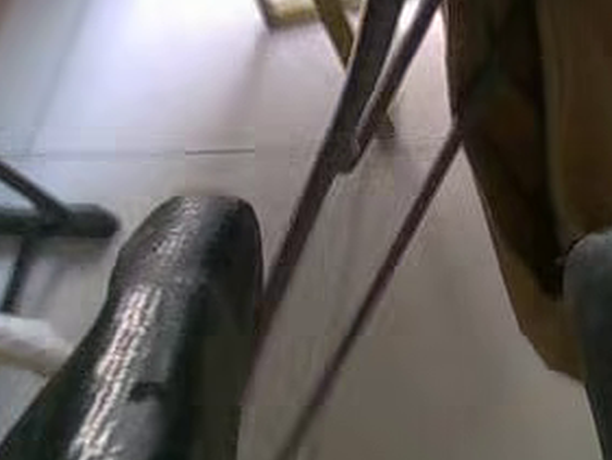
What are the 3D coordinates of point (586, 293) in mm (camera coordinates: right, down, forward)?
(30, 7, 95)

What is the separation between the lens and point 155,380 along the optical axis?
0.066m

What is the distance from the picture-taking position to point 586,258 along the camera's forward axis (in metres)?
0.096

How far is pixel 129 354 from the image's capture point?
0.224ft

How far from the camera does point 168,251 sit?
0.085m

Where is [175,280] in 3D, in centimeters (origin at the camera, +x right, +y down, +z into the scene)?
(-1.2, 0.4, 7.8)

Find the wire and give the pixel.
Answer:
[369, 51]

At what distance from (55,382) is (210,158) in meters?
1.127

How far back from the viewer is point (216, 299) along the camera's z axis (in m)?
0.079

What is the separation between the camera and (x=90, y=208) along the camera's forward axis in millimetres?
1208

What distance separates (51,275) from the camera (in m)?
1.216

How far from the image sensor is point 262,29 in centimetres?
124.6
